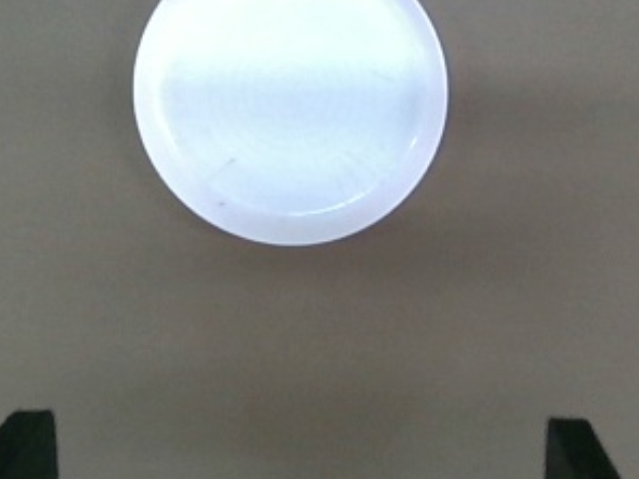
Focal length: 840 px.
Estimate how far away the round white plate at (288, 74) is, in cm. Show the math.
Real span ≈ 18.4 cm
Edge pixels: (134, 90), (445, 90)
Span in pixels = 445 - 134 = 311 px
Depth = focal length × real span / span in pixels = 840 × 18.4 / 311 = 49.7 cm
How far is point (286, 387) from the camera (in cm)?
54.8
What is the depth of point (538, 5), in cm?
50.1
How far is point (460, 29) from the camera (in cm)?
50.3
